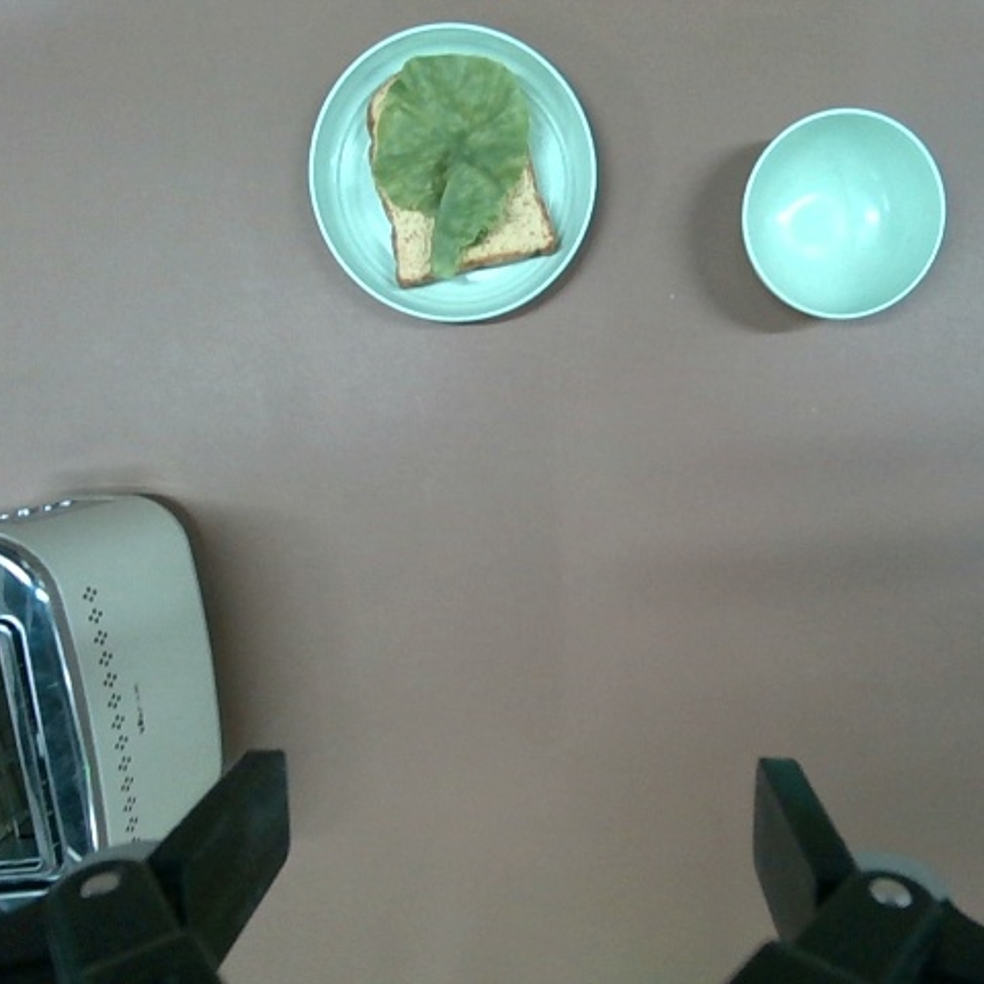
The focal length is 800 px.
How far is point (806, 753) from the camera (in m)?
0.630
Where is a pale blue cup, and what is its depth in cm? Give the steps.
Location: (845, 206)
Opposite edges: (844, 109), (844, 318)
Size in the image = 318 - 109 = 209 px
True size ≈ 13.6 cm
Distance = focal length × true size / size in the image = 800 × 13.6 / 209 = 52.1 cm
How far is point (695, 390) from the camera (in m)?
0.590
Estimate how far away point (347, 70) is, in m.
0.537
